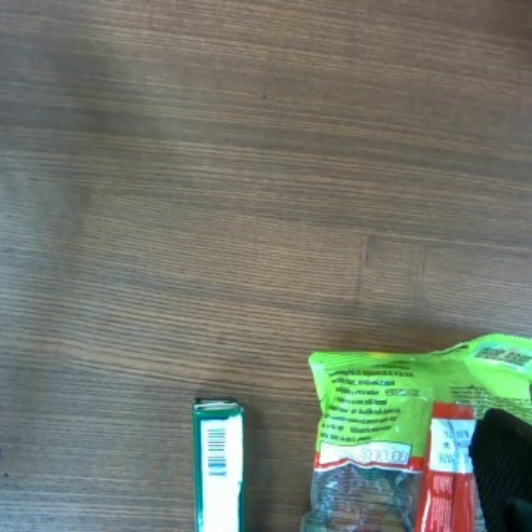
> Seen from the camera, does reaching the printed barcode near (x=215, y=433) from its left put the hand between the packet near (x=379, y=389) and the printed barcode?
No
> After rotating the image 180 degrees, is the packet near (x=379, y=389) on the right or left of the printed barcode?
Left
